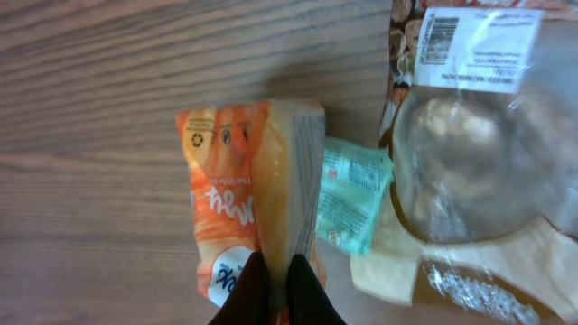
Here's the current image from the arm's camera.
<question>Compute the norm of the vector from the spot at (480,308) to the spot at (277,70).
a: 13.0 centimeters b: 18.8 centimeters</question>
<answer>b</answer>
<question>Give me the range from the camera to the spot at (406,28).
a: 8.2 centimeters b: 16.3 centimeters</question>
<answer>b</answer>
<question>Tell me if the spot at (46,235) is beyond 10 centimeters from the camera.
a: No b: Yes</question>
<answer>b</answer>
